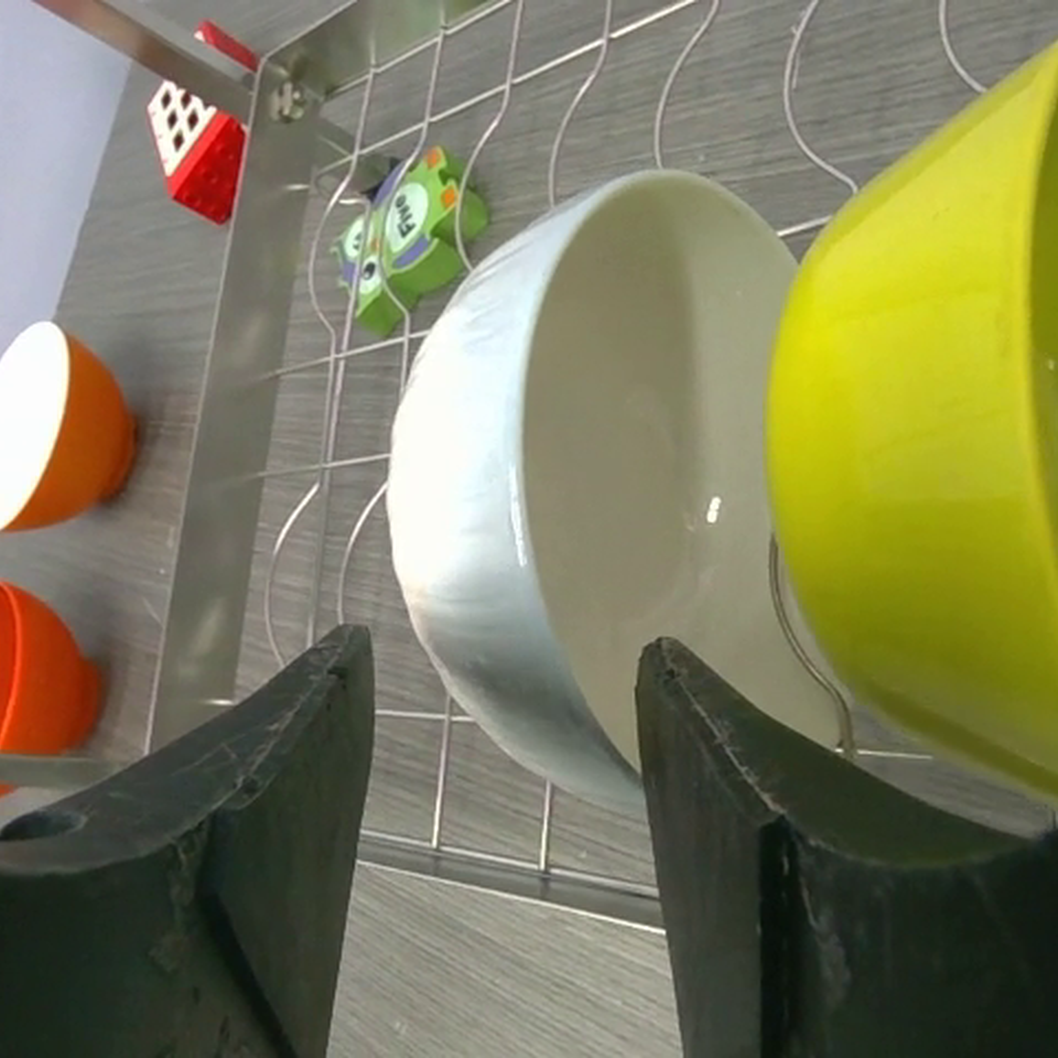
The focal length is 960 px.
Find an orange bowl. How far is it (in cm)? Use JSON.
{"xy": [56, 428], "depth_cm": 48.9}
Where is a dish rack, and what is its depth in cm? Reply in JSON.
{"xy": [569, 93], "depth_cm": 36.3}
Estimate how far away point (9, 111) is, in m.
0.685
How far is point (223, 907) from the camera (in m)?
0.073
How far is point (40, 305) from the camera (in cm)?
71.6
